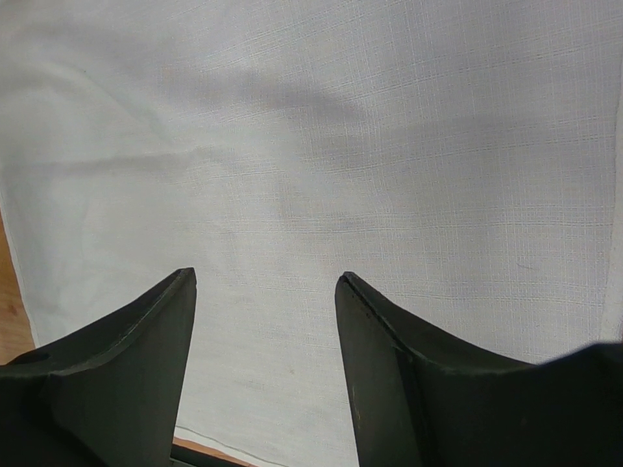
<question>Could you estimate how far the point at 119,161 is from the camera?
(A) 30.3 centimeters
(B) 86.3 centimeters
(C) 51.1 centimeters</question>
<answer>A</answer>
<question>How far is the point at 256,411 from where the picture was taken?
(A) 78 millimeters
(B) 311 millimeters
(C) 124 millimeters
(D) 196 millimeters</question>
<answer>B</answer>
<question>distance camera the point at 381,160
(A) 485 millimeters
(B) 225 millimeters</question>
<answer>B</answer>
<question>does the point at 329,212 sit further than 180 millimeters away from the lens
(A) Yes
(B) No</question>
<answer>A</answer>
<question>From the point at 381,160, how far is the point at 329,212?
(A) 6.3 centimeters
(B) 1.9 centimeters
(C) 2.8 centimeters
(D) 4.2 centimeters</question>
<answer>D</answer>
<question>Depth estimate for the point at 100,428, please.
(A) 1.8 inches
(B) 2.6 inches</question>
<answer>B</answer>
